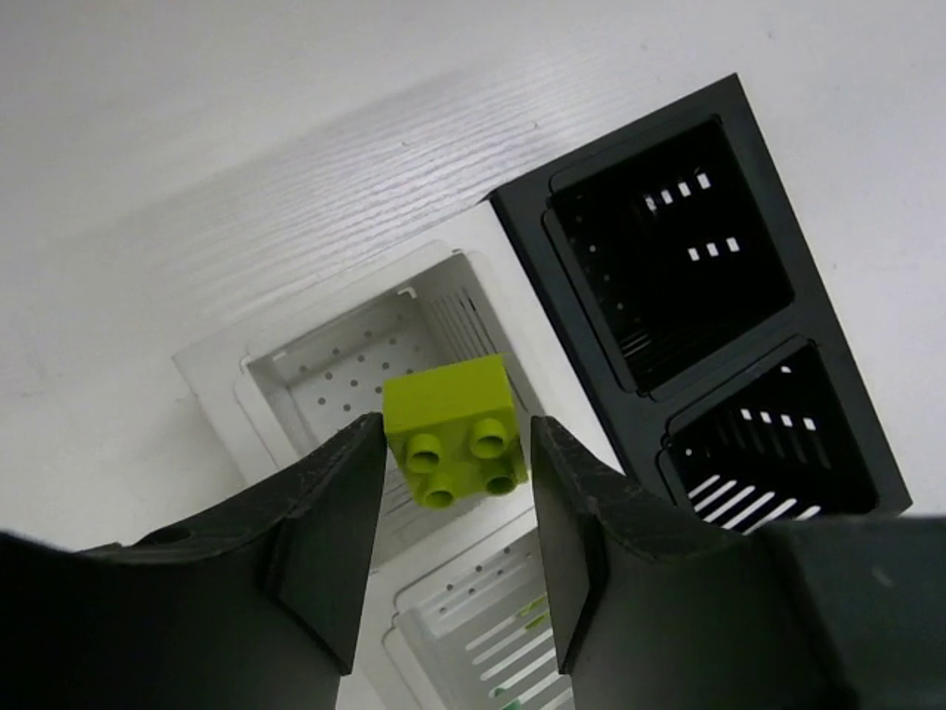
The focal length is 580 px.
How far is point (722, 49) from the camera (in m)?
0.355
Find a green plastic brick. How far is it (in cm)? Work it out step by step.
Location: (451, 429)
Edge pixels: (438, 369), (467, 494)
Span in pixels = sqrt((467 - 438)^2 + (494 - 369)^2) = 128 px
True span ≈ 3.5 cm
Distance from the camera = focal length * true span / span in pixels = 580 * 3.5 / 128 = 15.9 cm
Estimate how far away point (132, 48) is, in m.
0.272
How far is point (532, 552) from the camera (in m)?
0.318
